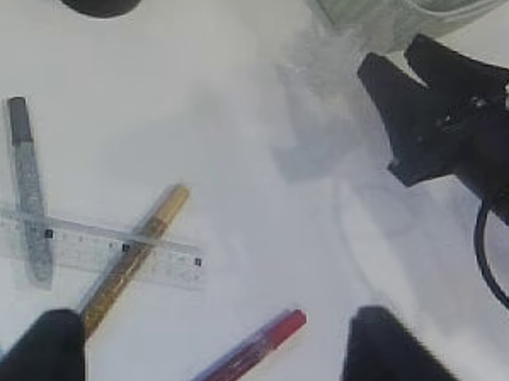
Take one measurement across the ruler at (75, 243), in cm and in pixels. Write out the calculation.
Actual size ≈ 2.8 cm
Opposite edges: (72, 267), (79, 223)
Apparent size = √((79 - 72)² + (267 - 223)²) = 45 px
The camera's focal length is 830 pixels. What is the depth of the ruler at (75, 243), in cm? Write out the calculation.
Distance = focal length · actual size / apparent size = 830 · 2.8 / 45 = 51.6 cm
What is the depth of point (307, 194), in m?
0.621
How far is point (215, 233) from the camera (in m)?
0.582
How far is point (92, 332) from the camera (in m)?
0.522
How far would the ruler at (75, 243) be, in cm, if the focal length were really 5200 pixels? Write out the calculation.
Distance = focal length · actual size / apparent size = 5200 · 2.8 / 45 = 323.6 cm
